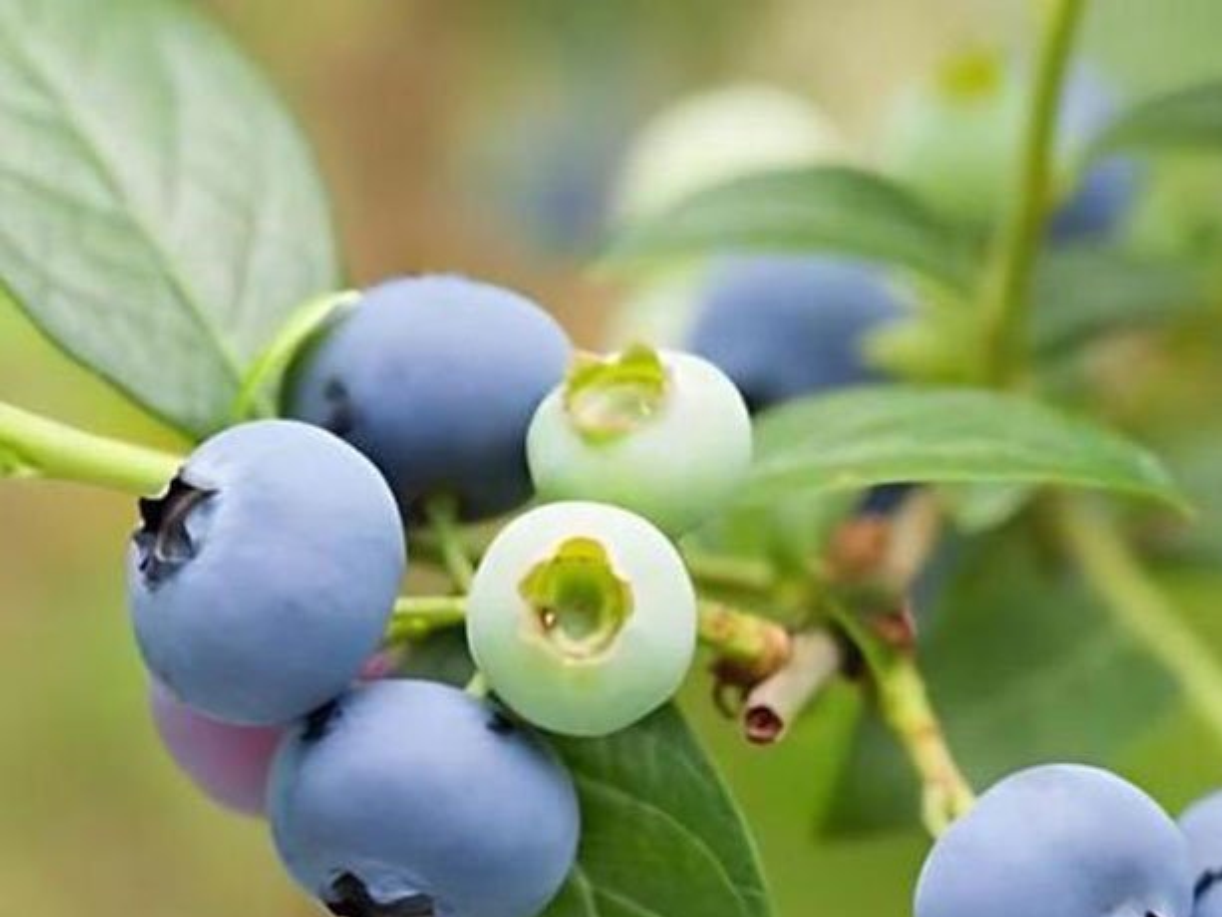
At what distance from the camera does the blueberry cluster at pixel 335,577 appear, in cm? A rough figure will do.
approx. 20 centimeters
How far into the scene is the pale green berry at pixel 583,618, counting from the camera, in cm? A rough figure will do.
approx. 20 centimeters
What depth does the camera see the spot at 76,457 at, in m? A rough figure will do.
approx. 0.21 meters
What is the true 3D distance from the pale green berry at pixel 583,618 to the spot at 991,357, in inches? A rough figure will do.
approx. 3 inches
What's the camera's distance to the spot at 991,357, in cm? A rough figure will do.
approx. 28 centimeters
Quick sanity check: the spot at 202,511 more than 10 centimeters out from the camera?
yes
